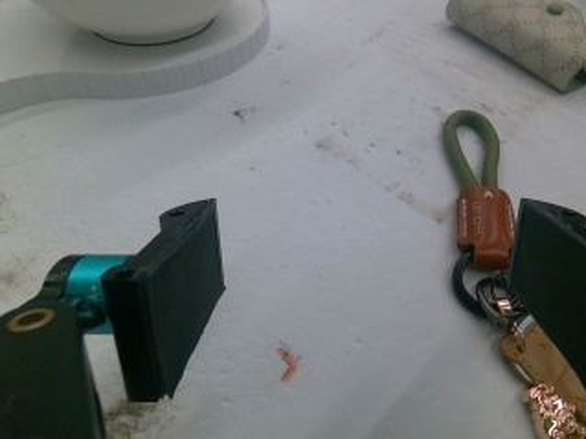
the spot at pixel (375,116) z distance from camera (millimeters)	220
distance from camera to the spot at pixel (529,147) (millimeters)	205
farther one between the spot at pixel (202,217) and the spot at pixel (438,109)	spot at pixel (438,109)
